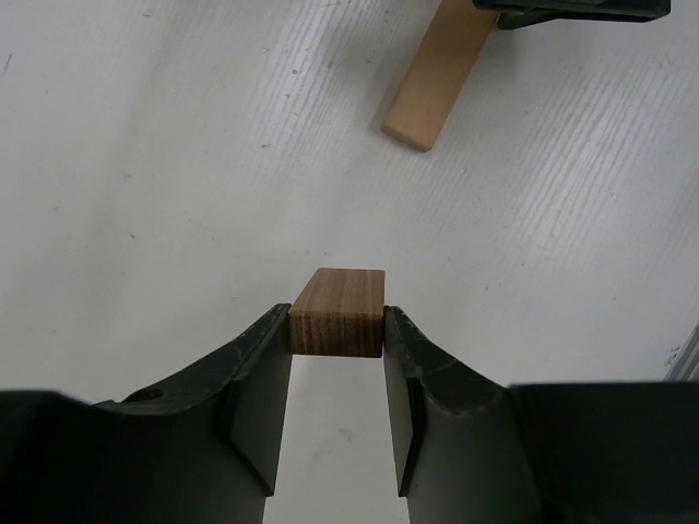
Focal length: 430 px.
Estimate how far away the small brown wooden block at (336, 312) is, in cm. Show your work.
Real size ≈ 3.0 cm
Endpoints: (290, 310), (382, 314)
Size in pixels = √((382 - 290)² + (314 - 310)²) = 92 px
Distance = focal length × real size / size in pixels = 430 × 3.0 / 92 = 14.0 cm
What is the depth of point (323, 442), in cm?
26.2
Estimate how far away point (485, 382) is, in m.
0.080
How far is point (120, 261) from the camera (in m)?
0.247
